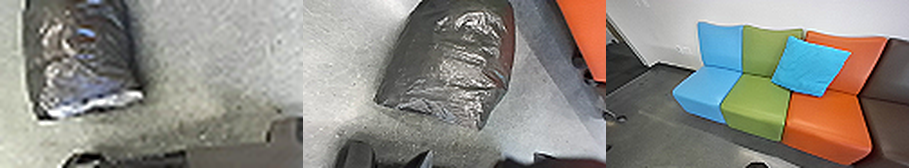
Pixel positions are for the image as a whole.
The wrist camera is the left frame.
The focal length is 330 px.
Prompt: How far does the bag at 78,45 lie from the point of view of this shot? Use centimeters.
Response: About 70.4 centimeters from the camera.

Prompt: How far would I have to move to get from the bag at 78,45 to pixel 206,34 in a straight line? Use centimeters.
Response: I get 28.2 centimeters.

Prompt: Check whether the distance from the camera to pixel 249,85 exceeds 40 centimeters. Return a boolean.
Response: true

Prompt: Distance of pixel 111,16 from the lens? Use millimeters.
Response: About 759 millimeters.

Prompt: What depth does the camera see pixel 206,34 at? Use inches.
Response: Depth: 29.2 inches.

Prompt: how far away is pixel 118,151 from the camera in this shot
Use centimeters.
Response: Approximately 94.3 centimeters.

